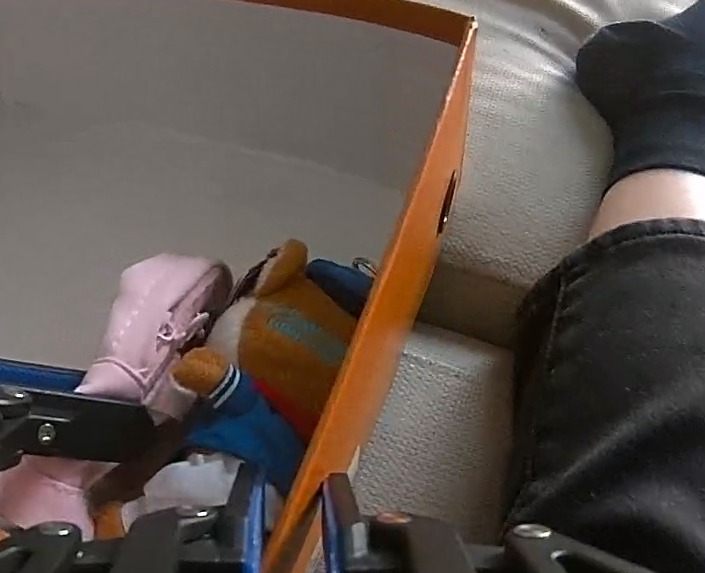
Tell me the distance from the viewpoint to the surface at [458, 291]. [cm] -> 31
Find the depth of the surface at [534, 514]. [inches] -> 7
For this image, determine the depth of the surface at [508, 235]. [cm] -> 31
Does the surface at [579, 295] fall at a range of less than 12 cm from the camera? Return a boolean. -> False
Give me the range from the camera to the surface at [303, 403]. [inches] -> 8
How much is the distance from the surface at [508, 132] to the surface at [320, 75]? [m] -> 0.12
